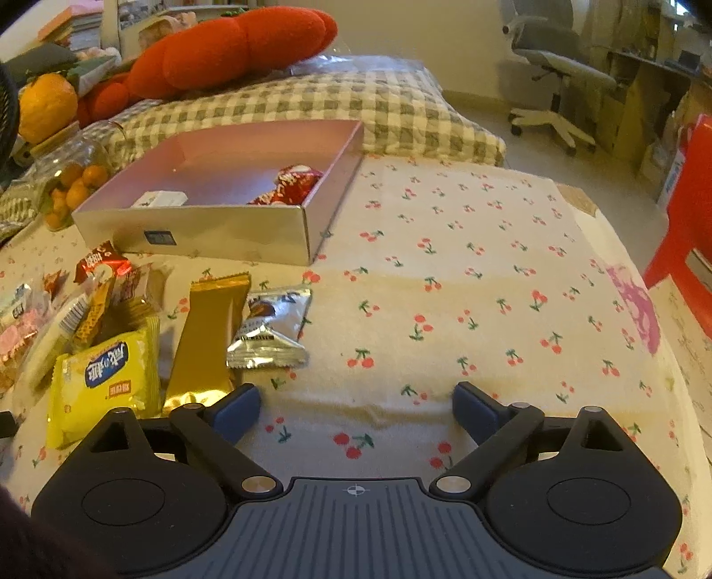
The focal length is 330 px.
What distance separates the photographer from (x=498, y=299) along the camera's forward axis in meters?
0.20

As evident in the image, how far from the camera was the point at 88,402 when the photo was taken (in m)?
0.12

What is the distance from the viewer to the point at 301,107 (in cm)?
35.3

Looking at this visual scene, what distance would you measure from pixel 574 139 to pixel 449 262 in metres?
1.90

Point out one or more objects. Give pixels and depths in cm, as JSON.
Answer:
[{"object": "shallow silver cardboard box", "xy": [200, 231], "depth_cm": 21.1}, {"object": "cherry-print table", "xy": [446, 289], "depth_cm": 20.3}]

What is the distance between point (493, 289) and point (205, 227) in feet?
0.65

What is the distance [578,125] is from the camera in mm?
1559

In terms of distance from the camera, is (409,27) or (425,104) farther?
(409,27)

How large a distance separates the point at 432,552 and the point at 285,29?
0.54 meters

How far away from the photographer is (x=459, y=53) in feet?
5.07

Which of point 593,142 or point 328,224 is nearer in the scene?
point 328,224

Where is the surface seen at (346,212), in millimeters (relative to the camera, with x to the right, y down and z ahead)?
(-9, -79, 268)

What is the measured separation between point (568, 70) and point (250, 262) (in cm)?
170.0

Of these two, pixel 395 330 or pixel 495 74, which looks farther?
pixel 495 74

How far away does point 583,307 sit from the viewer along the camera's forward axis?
0.19 meters

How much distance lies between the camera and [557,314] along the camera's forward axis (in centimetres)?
18.9

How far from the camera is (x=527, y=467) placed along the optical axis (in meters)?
0.06

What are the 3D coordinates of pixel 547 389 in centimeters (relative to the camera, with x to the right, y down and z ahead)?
(10.2, 4.4, 15.3)
